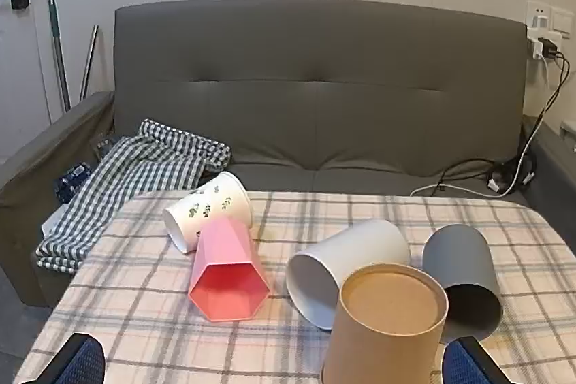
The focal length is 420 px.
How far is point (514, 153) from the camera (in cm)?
102.3
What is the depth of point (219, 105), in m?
1.10
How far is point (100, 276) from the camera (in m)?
0.41
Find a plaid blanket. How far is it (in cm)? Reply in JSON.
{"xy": [160, 158], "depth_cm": 104.6}
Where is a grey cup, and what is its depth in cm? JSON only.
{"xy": [455, 253], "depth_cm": 34.1}
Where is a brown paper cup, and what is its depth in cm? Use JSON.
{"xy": [391, 308], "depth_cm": 26.3}
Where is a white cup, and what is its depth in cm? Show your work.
Pixel: (308, 275)
Endpoints: (295, 306), (393, 225)
Apparent size = sqrt((393 - 295)^2 + (306 - 225)^2) = 127 px
Real size: about 11.6 cm
Distance from the camera = focal length * real size / apparent size = 420 * 11.6 / 127 = 38.4 cm
